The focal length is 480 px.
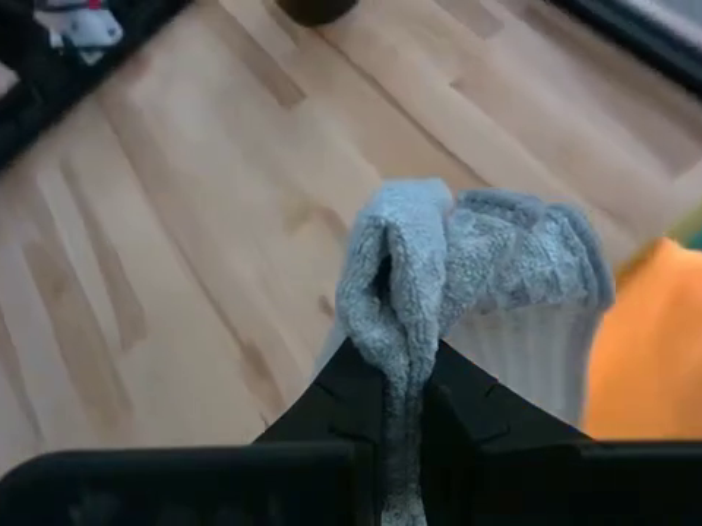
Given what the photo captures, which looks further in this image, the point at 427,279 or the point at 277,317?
the point at 277,317

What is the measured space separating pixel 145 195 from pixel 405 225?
398 millimetres

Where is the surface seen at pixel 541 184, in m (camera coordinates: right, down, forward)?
(0.130, -0.053, 0.322)

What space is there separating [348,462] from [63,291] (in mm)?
477

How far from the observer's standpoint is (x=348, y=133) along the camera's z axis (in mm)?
384

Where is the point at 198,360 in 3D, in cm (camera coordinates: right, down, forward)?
(-11.8, 7.5, 36.7)

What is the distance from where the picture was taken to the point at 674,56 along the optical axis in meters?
0.303

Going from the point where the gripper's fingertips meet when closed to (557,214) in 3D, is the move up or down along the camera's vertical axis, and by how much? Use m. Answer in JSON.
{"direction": "up", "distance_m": 0.031}

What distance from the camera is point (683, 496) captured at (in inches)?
1.38

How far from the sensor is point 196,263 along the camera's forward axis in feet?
1.293

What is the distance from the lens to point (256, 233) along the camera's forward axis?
38.4cm

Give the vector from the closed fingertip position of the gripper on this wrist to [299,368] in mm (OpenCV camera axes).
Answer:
(-48, 57, 230)

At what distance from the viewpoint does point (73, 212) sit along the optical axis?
459 mm

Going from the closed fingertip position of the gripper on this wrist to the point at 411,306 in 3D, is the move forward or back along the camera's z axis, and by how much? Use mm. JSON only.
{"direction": "back", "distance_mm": 23}

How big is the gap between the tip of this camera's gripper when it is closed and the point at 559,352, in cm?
5.0

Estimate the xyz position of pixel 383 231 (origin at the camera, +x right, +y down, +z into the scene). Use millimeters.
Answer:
(7, -6, 94)

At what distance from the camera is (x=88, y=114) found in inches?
19.48

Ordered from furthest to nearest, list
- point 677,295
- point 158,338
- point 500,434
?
point 158,338, point 677,295, point 500,434

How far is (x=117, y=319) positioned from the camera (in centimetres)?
40.3

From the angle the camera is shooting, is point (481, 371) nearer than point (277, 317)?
Yes

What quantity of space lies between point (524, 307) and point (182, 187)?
37.0 cm

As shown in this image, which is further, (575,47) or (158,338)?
(158,338)

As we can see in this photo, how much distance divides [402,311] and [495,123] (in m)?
0.297

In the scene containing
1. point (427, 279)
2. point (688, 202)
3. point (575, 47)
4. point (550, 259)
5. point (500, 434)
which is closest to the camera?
point (500, 434)

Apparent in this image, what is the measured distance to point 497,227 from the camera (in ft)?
0.365

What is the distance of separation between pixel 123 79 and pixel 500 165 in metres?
0.397

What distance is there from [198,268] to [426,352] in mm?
339
